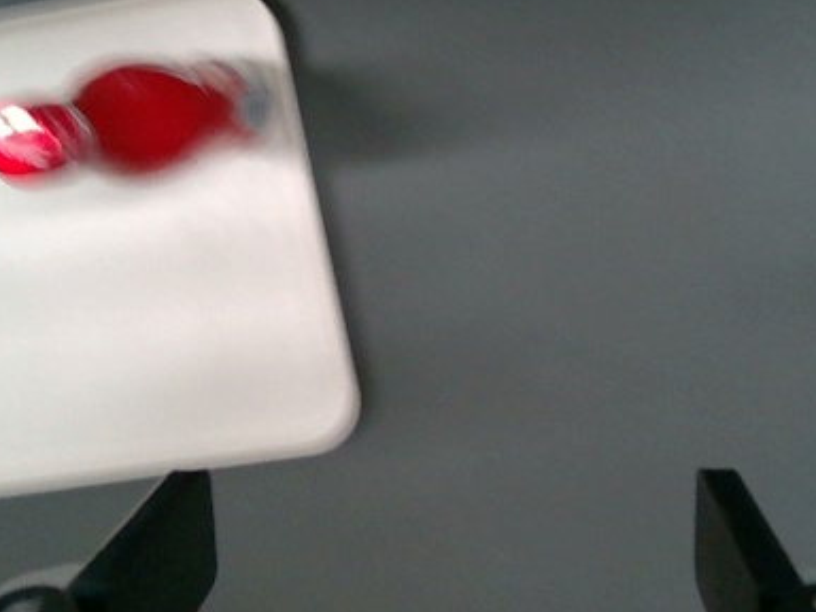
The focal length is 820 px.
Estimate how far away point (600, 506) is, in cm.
47.5
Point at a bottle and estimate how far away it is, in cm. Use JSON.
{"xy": [147, 115], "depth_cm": 29.2}
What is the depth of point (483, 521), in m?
0.48
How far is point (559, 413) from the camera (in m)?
0.46
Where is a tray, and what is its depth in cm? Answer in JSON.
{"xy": [62, 332], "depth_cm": 45.5}
